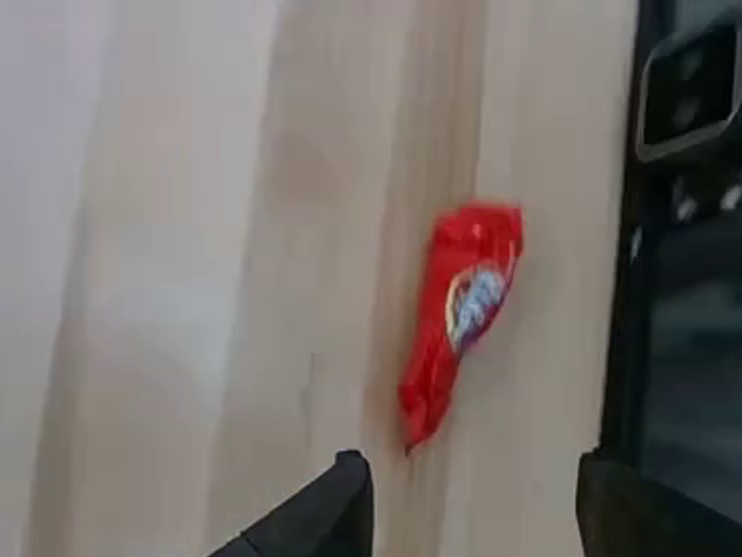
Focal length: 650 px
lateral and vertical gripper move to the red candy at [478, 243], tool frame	right by 0.01 m, up by 0.02 m
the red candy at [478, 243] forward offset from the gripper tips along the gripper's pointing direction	0.12 m
